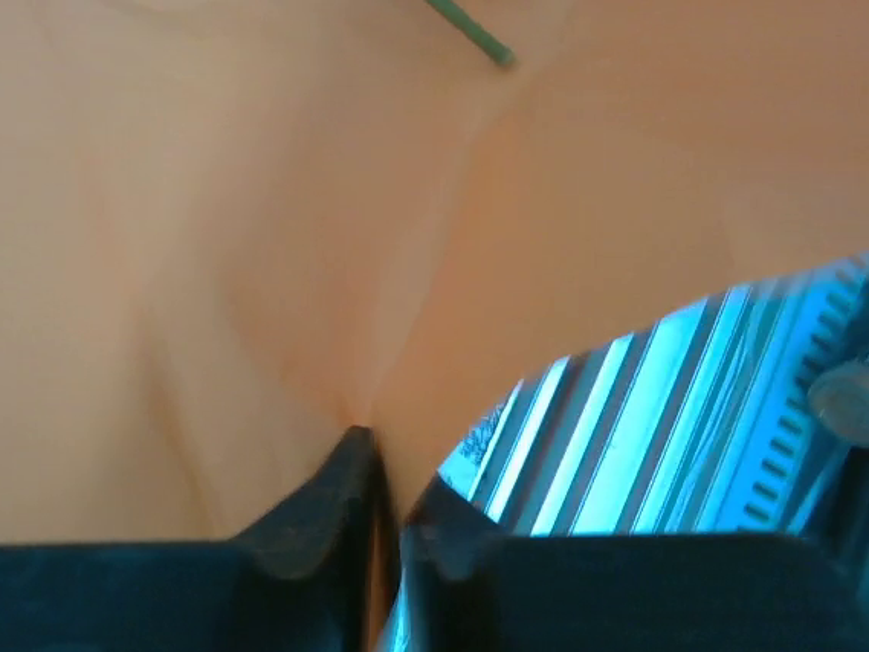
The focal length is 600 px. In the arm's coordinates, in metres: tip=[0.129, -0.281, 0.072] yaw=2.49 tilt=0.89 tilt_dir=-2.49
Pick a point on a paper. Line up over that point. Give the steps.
Paper: at (208, 235)
Spot straight below the gripper: (326, 417)
Gap right in the image ≈ -0.040 m
Gap up in the image ≈ 0.062 m
Image right, in the arm's axes = (cos(yaw), sin(yaw)) = (cos(2.49), sin(2.49)) = (-0.795, 0.606)
Image up, in the arm's axes = (-sin(yaw), cos(yaw)) = (-0.606, -0.795)
Move = gap right × image right + gap up × image up = -0.040 × (-0.795, 0.606) + 0.062 × (-0.606, -0.795) = (-0.006, -0.074) m
Target = tip + move = (0.129, -0.281) + (-0.006, -0.074) = (0.123, -0.355) m
Distance to move = √((-0.006)² + (-0.074)²) = 0.074 m
Lined up already (within 0.02 m)? 0.074 ≥ 0.02, so no
